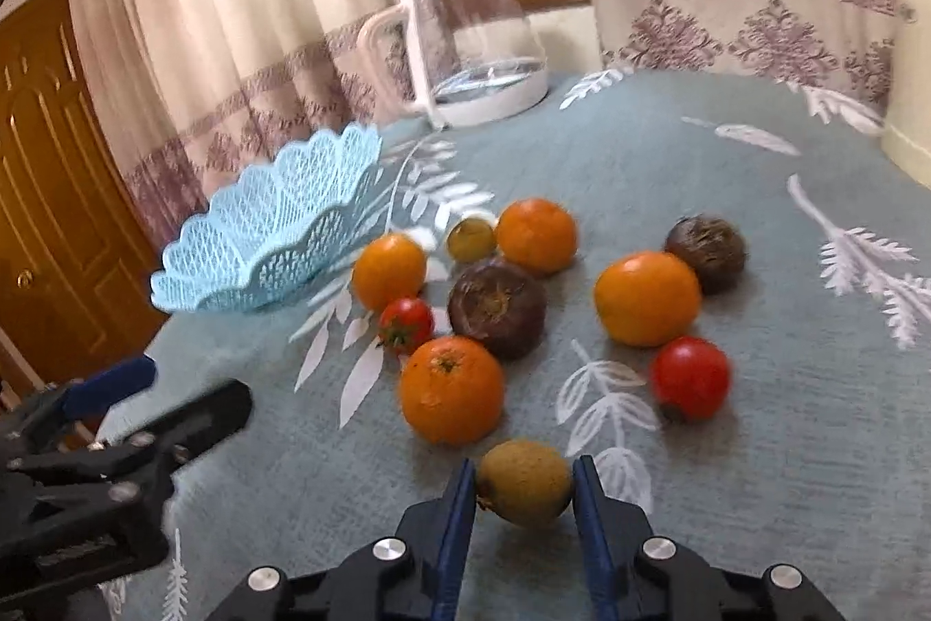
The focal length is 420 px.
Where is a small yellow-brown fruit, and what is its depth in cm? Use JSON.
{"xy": [525, 483], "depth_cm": 11.2}
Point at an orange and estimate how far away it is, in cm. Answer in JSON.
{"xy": [648, 296], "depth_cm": 15.0}
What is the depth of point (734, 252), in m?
0.167
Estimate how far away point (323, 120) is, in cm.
65.0
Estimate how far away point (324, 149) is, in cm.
32.0
